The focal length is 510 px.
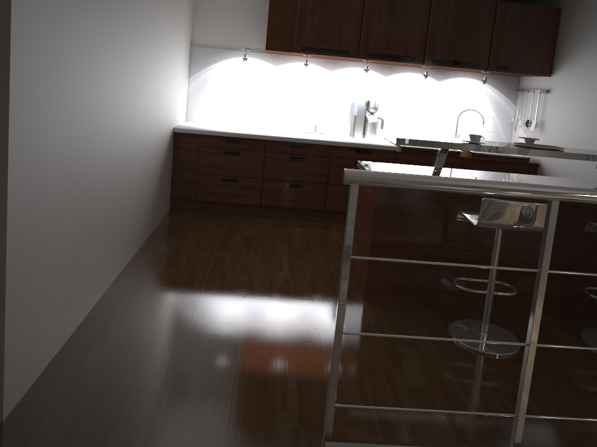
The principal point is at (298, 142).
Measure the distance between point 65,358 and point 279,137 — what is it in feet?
9.15

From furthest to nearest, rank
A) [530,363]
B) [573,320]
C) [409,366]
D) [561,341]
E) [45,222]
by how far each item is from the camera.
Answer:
[573,320]
[561,341]
[409,366]
[45,222]
[530,363]

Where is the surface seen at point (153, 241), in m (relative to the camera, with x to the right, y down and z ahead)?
(-1.12, 0.78, 3.96)

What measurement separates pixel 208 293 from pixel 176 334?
0.53 m

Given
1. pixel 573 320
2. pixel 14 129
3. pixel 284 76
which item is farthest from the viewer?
pixel 284 76

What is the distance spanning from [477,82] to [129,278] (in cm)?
399

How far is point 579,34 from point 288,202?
118 inches

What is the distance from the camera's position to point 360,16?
4680 mm

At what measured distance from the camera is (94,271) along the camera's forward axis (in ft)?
9.20

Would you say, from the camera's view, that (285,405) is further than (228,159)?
No

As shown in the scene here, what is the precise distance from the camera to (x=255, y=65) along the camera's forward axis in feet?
17.4

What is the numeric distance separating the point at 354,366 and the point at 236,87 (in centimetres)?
344

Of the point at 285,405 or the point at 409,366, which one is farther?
the point at 409,366

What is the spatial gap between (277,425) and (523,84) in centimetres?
450

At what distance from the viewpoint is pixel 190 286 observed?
3.21m

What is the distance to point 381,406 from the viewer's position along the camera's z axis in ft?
7.18

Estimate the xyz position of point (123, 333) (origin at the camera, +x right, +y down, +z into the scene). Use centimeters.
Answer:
(-89, 97, 258)

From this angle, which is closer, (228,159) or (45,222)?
(45,222)

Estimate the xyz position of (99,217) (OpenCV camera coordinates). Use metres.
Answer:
(-1.09, 0.42, 2.81)

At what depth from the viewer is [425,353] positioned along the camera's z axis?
2.66 meters

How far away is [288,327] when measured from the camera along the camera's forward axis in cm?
280

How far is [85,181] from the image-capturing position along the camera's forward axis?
254cm

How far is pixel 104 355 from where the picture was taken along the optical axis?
2.37 metres
